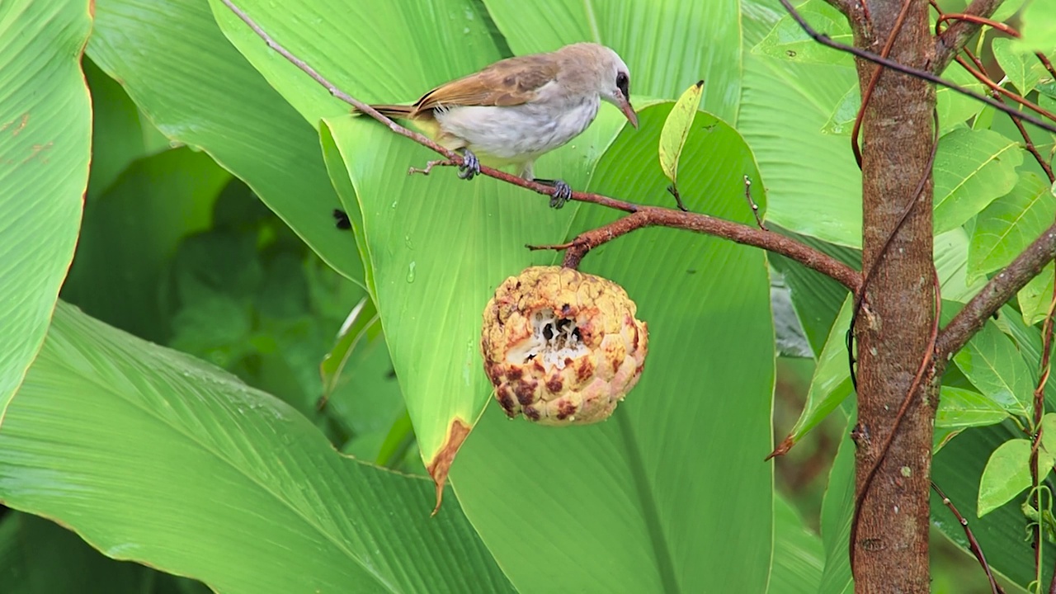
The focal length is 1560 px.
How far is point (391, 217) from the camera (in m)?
0.754
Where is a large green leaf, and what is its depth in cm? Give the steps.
Pixel: (659, 416)
Endpoints: (600, 589), (727, 128)
Span in the image = sqrt((727 - 600)**2 + (589 - 128)**2) = 478 px
True span ~ 26.3 cm
Distance = focal length * true span / span in the image = 1560 * 26.3 / 478 = 85.8 cm
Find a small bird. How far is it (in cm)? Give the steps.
Pixel: (523, 109)
Endpoints: (375, 109), (629, 82)
Span in the image = sqrt((629 - 375)**2 + (109 - 82)**2) = 255 px
True span ~ 15.0 cm
Distance = focal length * true span / span in the image = 1560 * 15.0 / 255 = 91.8 cm
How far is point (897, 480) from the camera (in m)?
0.728
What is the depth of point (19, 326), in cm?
72.7
